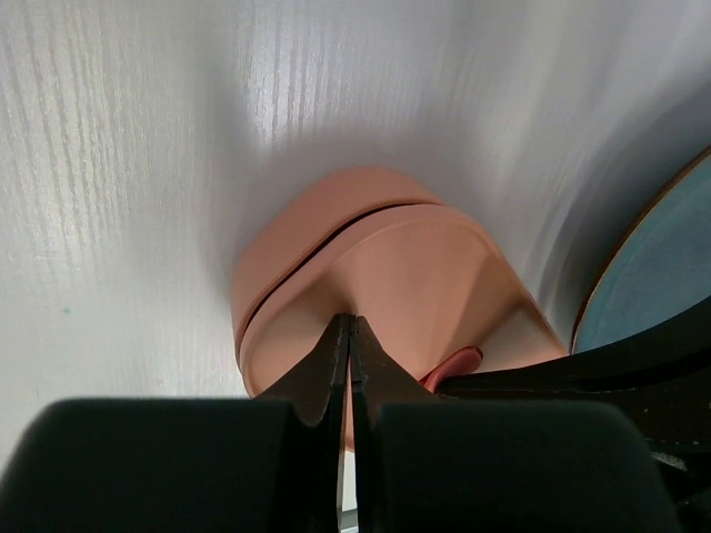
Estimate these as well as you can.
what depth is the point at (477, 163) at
Looks like 0.195 meters.
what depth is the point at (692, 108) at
Looks like 0.220 meters.
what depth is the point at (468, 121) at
Looks like 0.182 meters.
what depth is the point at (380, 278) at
Looks like 0.145 meters.
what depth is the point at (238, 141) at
Looks like 0.156 meters.
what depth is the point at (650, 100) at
Looks like 0.209 meters.
